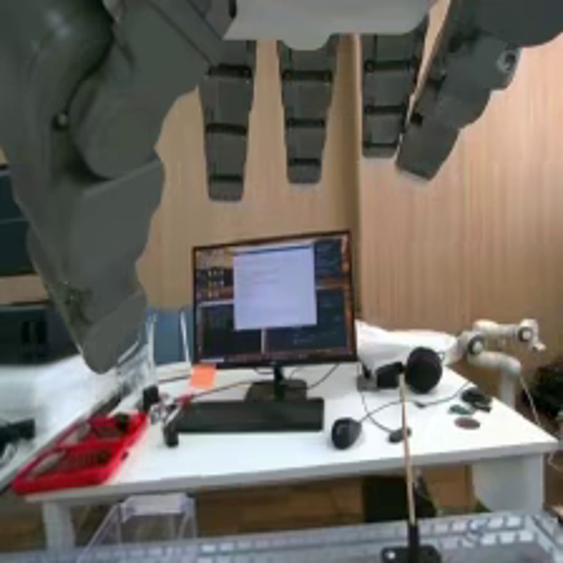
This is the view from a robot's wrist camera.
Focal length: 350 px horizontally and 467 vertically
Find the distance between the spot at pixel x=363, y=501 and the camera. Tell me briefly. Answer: 113.2 cm, roughly.
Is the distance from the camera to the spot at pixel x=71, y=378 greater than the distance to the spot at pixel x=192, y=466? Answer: yes
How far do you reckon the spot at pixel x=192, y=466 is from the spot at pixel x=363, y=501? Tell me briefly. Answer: My estimate is 62.9 cm.
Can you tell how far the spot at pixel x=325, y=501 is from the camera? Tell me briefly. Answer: Depth: 189.2 cm.
